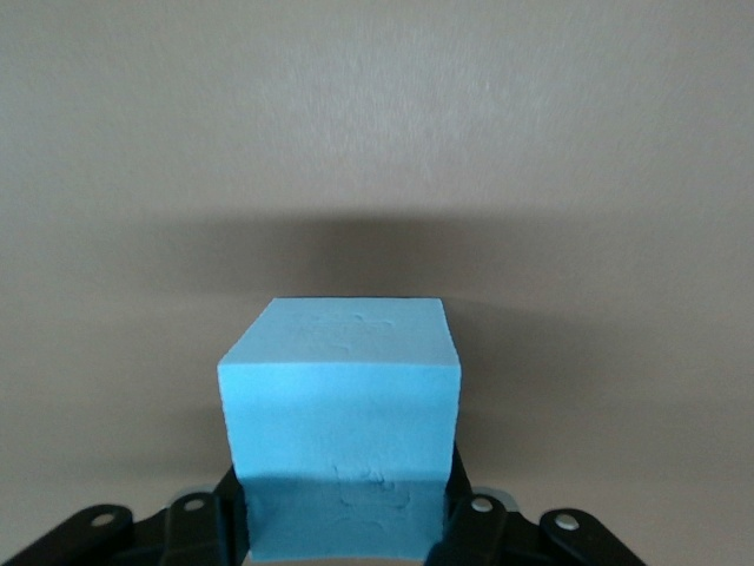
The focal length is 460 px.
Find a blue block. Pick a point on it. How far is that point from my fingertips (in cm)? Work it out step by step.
Where the fingertips would meet: pixel (352, 460), depth ≈ 16.4 cm
Blue block: pixel (342, 388), depth ≈ 12.4 cm
Ahead = object depth - fingertip depth = 12.4 - 16.4 = -4.0 cm
Right of the fingertips ≈ 0.0 cm
Down from the fingertips ≈ -3.5 cm
Straight-line distance = √(ahead² + right² + down²) = √((-4.0)² + 0.0² + (-3.5)²) = 5.3 cm
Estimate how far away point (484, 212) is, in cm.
16.5
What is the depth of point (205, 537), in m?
0.096
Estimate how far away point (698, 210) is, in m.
0.163
